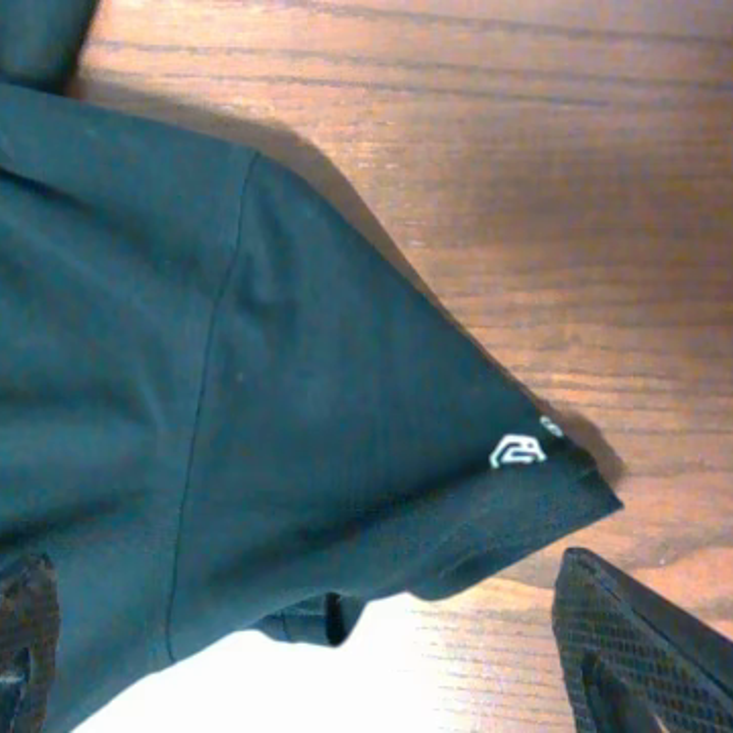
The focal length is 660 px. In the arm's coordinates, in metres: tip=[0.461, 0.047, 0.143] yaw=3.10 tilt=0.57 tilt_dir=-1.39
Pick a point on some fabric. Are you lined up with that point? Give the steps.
Fabric: pixel (37, 334)
Going straight down, the gripper lands at: (357, 513)
Offset right in the picture ~ -0.128 m
Offset up in the picture ~ 0.068 m
Picture right, in the arm's axes = (cos(yaw), sin(yaw)) = (cos(3.10), sin(3.10)) = (-0.999, 0.042)
Picture up, in the arm's axes = (-sin(yaw), cos(yaw)) = (-0.042, -0.999)
Move = offset right * picture right + offset up * picture up = -0.128 * (-0.999, 0.042) + 0.068 * (-0.042, -0.999) = (0.125, -0.073) m
Goal = tip + move = (0.461, 0.047) + (0.125, -0.073) = (0.586, -0.026) m
Distance to move = sqrt(0.125**2 + (-0.073)**2) = 0.145 m
Lined up (within 0.02 m)? 0.145 >= 0.02, so no
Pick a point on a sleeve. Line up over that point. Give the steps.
Sleeve: pixel (391, 477)
Going straight down, the gripper lands at: (357, 513)
Offset right in the picture ~ 0.012 m
Offset up in the picture ~ 0.014 m
Picture right, in the arm's axes = (cos(yaw), sin(yaw)) = (cos(3.10), sin(3.10)) = (-0.999, 0.042)
Picture up, in the arm's axes = (-sin(yaw), cos(yaw)) = (-0.042, -0.999)
Move = offset right * picture right + offset up * picture up = 0.012 * (-0.999, 0.042) + 0.014 * (-0.042, -0.999) = (-0.013, -0.013) m
Goal = tip + move = (0.461, 0.047) + (-0.013, -0.013) = (0.448, 0.034) m
Distance to move = sqrt((-0.013)**2 + (-0.013)**2) = 0.018 m
Lined up before moving (within 0.02 m)? 0.018 < 0.02, so yes
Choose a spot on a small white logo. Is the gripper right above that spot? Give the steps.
Small white logo: pixel (518, 448)
Going straight down, the gripper lands at: (357, 513)
Offset right in the picture ~ 0.057 m
Offset up in the picture ~ 0.023 m
Picture right, in the arm's axes = (cos(yaw), sin(yaw)) = (cos(3.10), sin(3.10)) = (-0.999, 0.042)
Picture up, in the arm's axes = (-sin(yaw), cos(yaw)) = (-0.042, -0.999)
Move = offset right * picture right + offset up * picture up = 0.057 * (-0.999, 0.042) + 0.023 * (-0.042, -0.999) = (-0.058, -0.021) m
Goal = tip + move = (0.461, 0.047) + (-0.058, -0.021) = (0.403, 0.026) m
Distance to move = sqrt((-0.058)**2 + (-0.021)**2) = 0.062 m
Lined up (within 0.02 m)? 0.062 >= 0.02, so no
